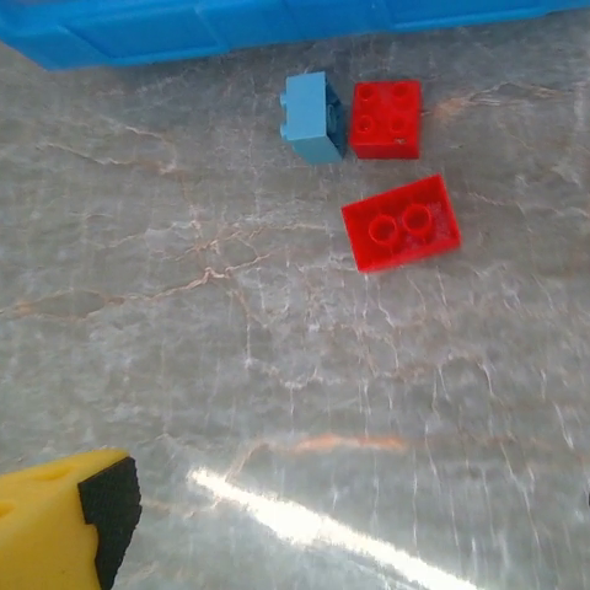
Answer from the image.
If this photo were printed as a transparency, would the small red brick at pixel (386, 119) appear on the right or left when viewed face-up?
Right.
If someone named the wrong side of the larger red brick at pixel (401, 221) for the light blue brick at pixel (312, 117) from the camera's view, which side would the error say: right or left?
Right.
In a mirror-image copy of this picture, where would the larger red brick at pixel (401, 221) be relative to the light blue brick at pixel (312, 117): right or left?
Left.
